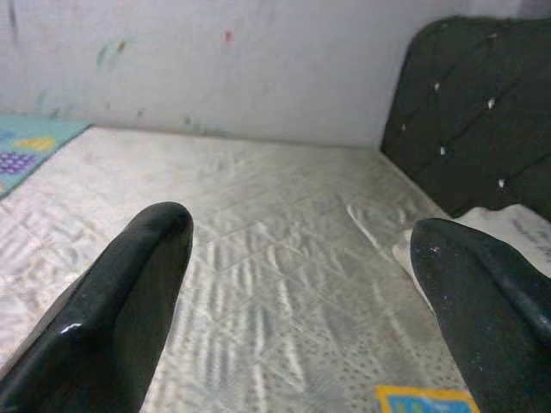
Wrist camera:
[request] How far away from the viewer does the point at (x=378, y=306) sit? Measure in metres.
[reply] Approx. 0.676m.
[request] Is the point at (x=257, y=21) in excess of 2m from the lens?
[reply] No.
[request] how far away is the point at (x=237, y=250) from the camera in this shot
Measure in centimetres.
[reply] Approx. 76.9cm.
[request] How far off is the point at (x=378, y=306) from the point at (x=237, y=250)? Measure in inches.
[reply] Approx. 12.4in.
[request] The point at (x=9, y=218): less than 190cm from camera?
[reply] Yes.
